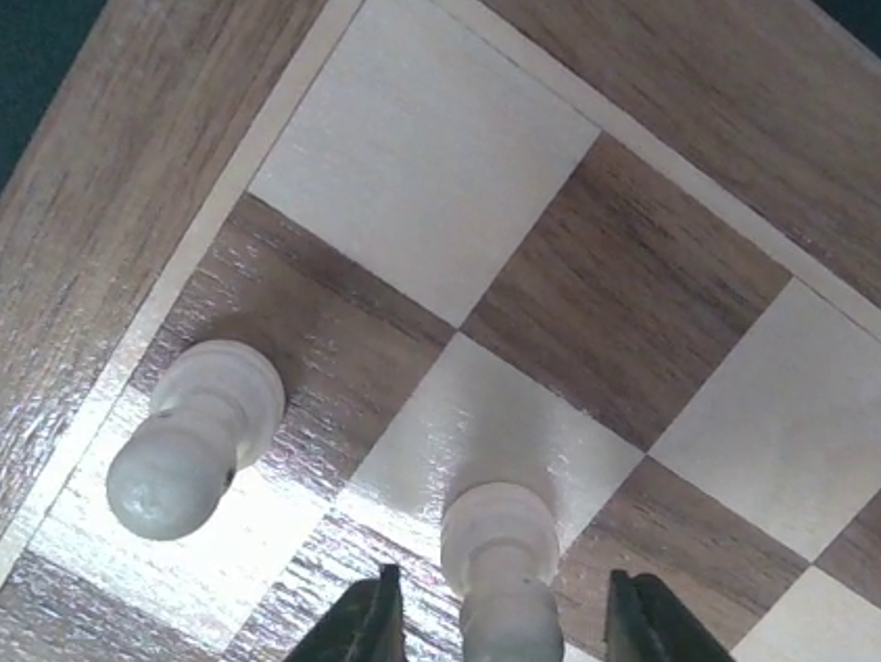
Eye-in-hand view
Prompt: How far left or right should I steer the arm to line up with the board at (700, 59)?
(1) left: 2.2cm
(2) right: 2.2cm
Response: (2)

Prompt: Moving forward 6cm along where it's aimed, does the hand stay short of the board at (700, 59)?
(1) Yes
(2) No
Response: (2)

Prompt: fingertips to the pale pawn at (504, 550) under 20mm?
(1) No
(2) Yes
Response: (2)

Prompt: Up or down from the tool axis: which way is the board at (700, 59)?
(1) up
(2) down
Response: (1)

